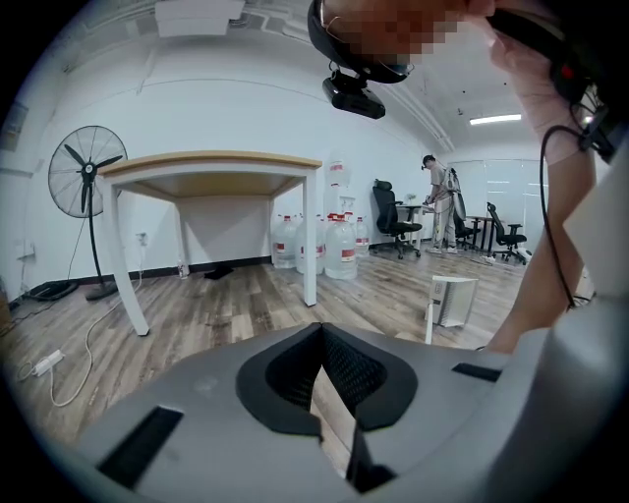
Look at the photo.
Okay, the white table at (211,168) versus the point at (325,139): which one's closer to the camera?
The white table at (211,168).
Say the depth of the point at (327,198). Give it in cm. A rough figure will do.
165 centimetres.
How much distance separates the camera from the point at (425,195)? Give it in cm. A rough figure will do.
296 centimetres.
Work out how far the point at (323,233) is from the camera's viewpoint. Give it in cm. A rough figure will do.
119 centimetres.
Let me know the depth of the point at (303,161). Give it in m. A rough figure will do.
0.57 metres.
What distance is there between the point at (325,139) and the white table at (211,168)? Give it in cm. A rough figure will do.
162 centimetres.
